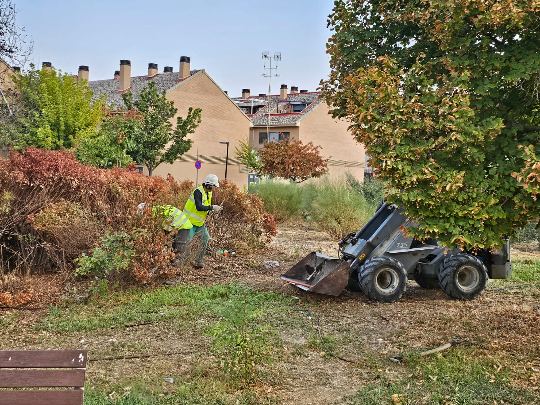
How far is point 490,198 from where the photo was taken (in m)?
4.65

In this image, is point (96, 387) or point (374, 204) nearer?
point (96, 387)

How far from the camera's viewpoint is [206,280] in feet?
29.0

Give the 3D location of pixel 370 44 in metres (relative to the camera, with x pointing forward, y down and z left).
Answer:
(7.75, -2.30, -1.46)

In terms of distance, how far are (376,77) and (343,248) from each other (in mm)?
4050

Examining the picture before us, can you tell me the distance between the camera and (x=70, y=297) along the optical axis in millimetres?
7363

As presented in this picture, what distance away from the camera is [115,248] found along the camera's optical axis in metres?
7.47

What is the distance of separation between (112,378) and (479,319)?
4.60 metres

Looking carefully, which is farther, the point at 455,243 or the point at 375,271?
the point at 375,271

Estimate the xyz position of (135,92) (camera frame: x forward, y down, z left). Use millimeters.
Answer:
(47156, -9728, 11909)

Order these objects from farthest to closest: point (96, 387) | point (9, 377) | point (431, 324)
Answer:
point (431, 324) → point (96, 387) → point (9, 377)

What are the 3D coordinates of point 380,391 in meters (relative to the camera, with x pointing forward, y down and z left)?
(4.52, 1.61, -0.94)

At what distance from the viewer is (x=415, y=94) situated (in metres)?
4.98

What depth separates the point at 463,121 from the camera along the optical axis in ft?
15.2

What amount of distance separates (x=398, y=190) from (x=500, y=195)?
0.99 meters

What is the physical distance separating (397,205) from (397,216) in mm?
2825

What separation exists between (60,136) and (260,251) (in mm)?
16591

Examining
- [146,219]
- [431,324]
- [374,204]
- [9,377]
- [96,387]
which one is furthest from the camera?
[374,204]

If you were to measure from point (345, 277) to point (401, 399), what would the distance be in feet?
9.84

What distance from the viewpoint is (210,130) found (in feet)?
143

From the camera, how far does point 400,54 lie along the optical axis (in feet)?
24.2

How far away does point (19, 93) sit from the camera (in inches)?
509
